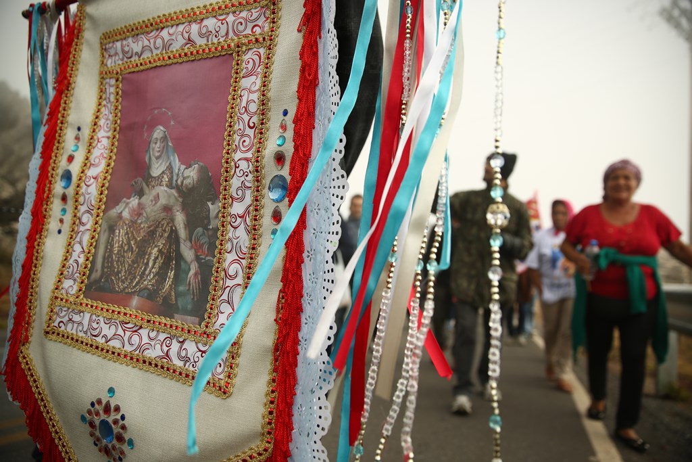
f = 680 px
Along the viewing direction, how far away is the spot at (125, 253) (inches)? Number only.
91.4
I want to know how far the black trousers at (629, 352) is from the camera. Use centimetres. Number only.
395.9
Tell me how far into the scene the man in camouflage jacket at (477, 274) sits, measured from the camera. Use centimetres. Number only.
450.3
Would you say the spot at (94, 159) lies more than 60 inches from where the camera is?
yes
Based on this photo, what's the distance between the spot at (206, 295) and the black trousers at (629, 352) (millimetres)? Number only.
2809
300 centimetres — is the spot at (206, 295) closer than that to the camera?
yes
